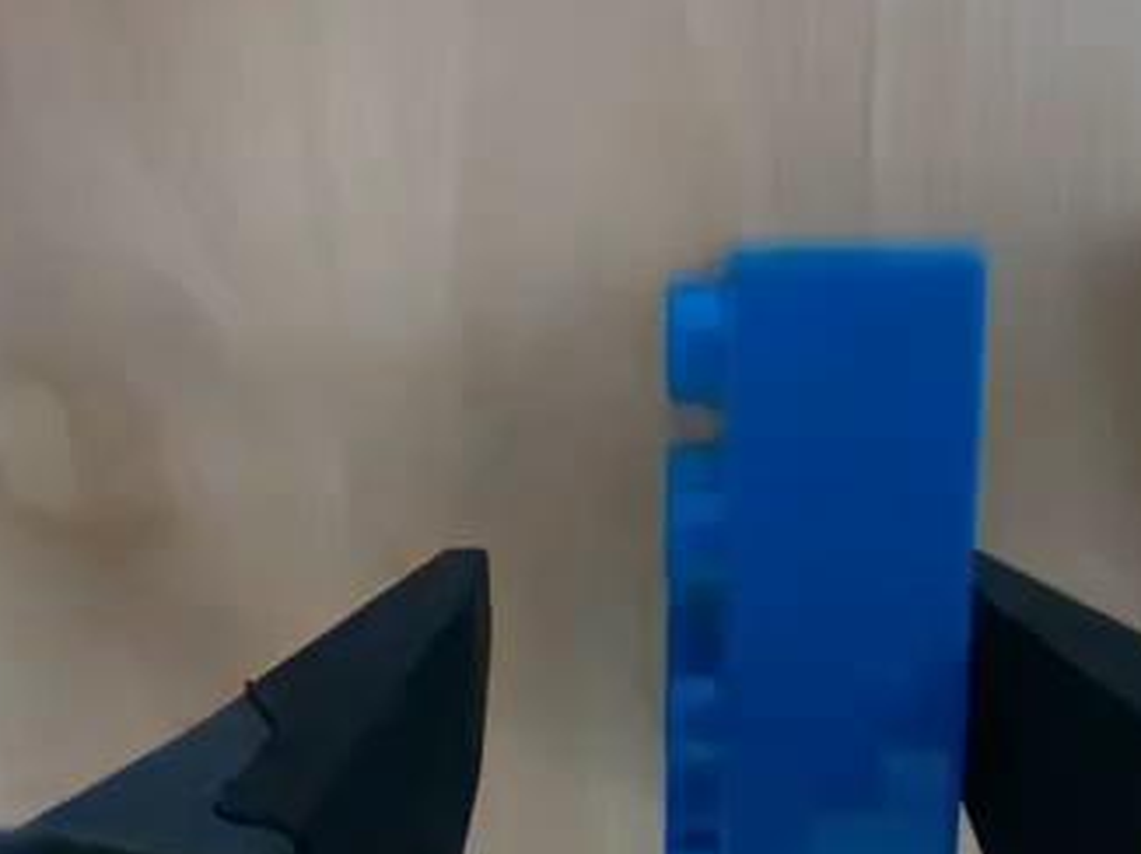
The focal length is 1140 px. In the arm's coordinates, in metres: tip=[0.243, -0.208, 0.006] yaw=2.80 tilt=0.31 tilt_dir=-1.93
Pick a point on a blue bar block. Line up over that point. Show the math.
Blue bar block: pixel (827, 645)
Spot straight below the gripper: (688, 601)
Offset right in the image ≈ 0.009 m
Offset up in the image ≈ 0.000 m
Image right, in the arm's axes = (cos(yaw), sin(yaw)) = (cos(2.80), sin(2.80)) = (-0.942, 0.335)
Image up, in the arm's axes = (-sin(yaw), cos(yaw)) = (-0.335, -0.942)
Move = offset right × image right + offset up × image up = 0.009 × (-0.942, 0.335) + 0.000 × (-0.335, -0.942) = (-0.008, 0.003) m
Goal = tip + move = (0.243, -0.208) + (-0.008, 0.003) = (0.235, -0.205) m
Distance to move = √((-0.008)² + 0.003²) = 0.009 m
Lined up already (within 0.02 m)? 0.009 < 0.02, so yes
